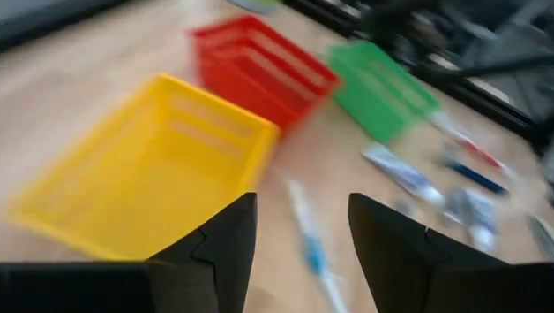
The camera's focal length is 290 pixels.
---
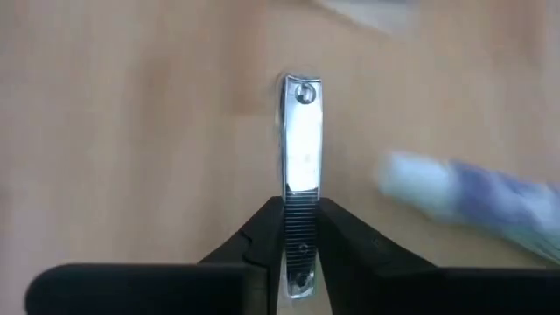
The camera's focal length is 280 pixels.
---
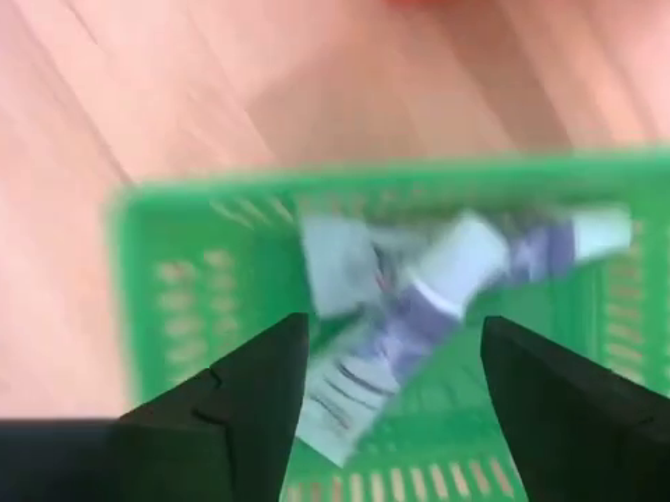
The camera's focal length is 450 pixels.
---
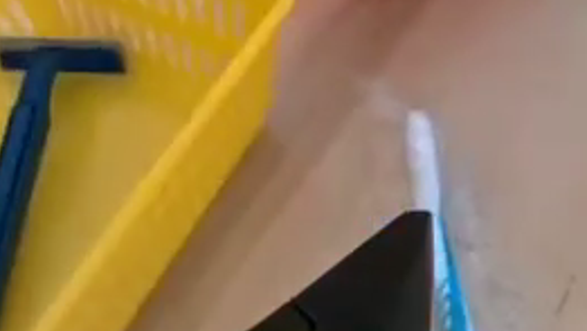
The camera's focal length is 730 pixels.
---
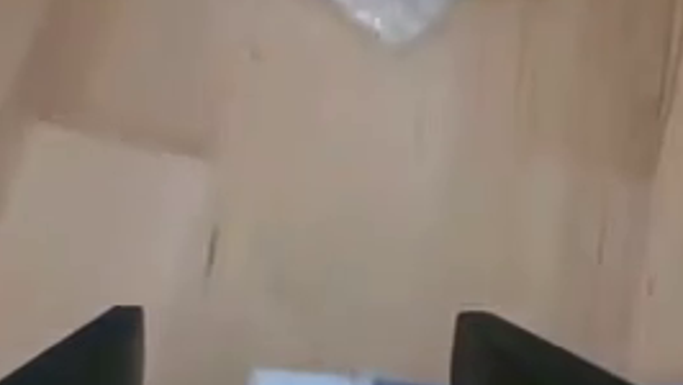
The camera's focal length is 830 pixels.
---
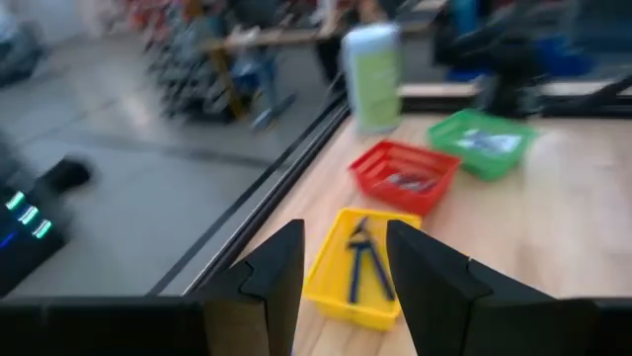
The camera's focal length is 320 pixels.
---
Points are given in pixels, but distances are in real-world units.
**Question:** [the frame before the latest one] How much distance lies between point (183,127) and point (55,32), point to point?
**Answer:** 1.4 inches

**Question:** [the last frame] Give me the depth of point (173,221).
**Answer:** 81.2 inches

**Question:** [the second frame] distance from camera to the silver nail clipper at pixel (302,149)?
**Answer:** 4.2 inches

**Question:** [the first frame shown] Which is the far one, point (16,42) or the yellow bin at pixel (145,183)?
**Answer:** point (16,42)

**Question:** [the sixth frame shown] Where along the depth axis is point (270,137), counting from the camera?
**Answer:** 108.4 inches

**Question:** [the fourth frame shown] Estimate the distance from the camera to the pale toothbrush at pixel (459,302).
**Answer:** 8.4 inches

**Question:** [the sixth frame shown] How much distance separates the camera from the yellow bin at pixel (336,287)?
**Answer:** 16.8 inches

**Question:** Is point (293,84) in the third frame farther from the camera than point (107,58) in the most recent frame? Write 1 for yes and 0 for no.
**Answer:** 0

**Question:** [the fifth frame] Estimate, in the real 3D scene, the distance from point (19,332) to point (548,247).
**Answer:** 4.3 inches

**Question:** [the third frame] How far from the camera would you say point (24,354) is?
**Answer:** 6.3 inches

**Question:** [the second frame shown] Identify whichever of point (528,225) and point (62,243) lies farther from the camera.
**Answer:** point (62,243)

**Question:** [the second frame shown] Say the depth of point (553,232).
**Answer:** 3.8 inches

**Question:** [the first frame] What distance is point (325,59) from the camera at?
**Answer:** 19.0 inches

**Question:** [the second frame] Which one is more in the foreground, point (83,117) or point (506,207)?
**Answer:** point (506,207)

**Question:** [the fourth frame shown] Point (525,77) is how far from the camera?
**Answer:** 10.0 inches

